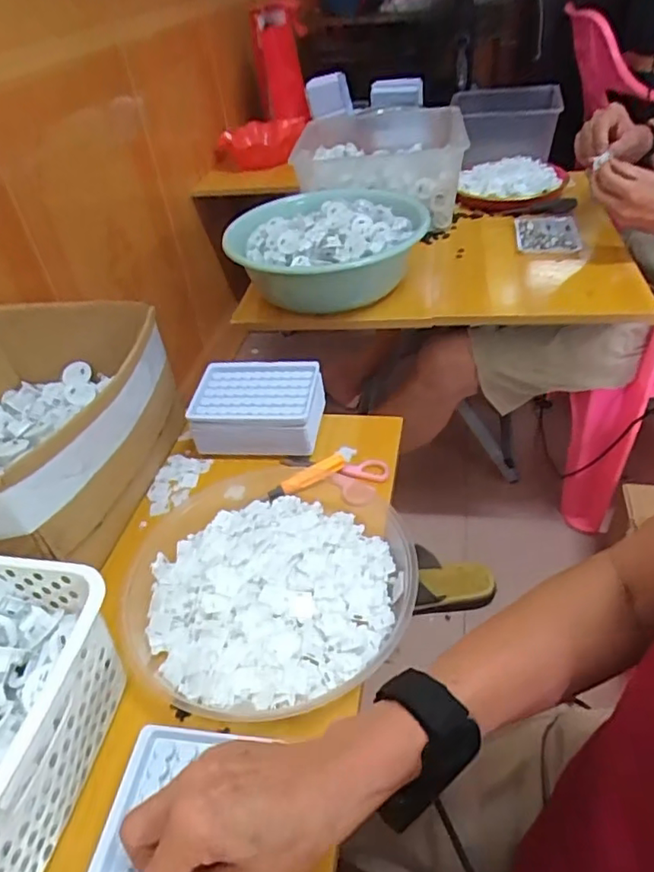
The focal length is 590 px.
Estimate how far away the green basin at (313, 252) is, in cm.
87.8
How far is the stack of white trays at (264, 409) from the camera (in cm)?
64.6
